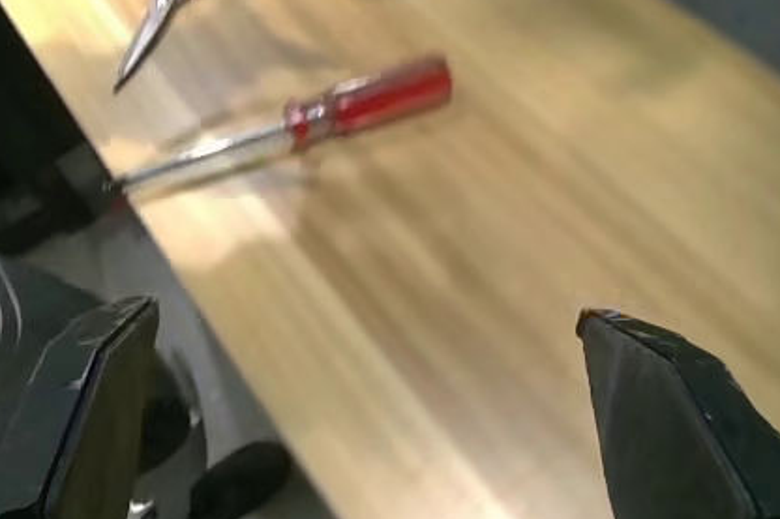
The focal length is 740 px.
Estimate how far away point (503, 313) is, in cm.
31.9
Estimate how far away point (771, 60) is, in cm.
35.2
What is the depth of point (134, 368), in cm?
11.5
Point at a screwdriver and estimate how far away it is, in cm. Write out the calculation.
Location: (355, 105)
Edges: (113, 188), (449, 74)
Span in pixels = √((449 - 113)² + (188 - 74)²) = 355 px
Real span ≈ 17.9 cm
Distance = focal length · real span / span in pixels = 740 · 17.9 / 355 = 37.3 cm
